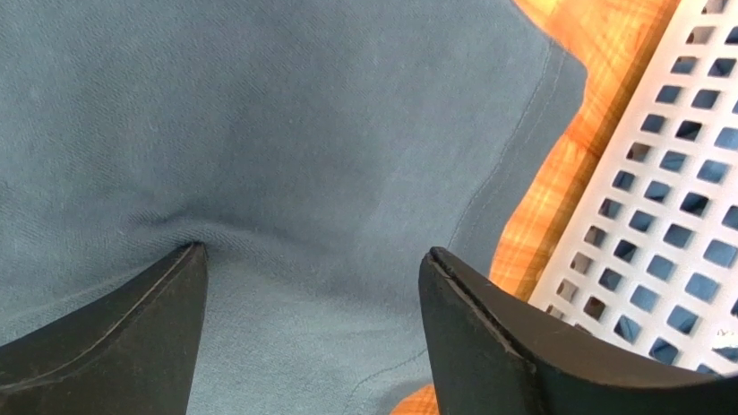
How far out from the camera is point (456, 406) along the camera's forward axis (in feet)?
0.375

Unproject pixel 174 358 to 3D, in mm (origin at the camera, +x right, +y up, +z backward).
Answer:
(-40, -31, -116)

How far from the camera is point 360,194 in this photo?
0.564 ft

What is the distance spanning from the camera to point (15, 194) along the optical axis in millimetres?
119

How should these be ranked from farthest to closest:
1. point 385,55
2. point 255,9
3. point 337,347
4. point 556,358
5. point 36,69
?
point 337,347 → point 385,55 → point 255,9 → point 36,69 → point 556,358

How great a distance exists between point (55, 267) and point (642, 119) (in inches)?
7.48

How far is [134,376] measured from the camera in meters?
0.091

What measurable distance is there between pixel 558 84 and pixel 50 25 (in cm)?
15.3

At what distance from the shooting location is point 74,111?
0.398 ft

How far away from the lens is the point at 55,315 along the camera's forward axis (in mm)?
134

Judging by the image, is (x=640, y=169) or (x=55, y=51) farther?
(x=640, y=169)

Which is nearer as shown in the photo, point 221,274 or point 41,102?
point 41,102

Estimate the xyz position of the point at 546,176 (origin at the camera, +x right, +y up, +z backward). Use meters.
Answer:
(0.064, 0.012, -0.217)

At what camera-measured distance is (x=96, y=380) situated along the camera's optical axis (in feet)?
0.246

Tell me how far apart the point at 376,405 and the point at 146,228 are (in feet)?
0.365

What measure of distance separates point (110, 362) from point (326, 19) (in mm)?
101

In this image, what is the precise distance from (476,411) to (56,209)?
0.098 m

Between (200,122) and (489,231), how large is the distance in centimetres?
11.4

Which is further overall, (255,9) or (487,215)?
(487,215)

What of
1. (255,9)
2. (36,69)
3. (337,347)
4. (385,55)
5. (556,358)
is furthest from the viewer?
(337,347)

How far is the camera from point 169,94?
0.132 meters

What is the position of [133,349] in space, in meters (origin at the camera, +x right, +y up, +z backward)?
(-0.038, -0.023, -0.091)

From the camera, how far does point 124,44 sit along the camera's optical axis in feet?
0.405
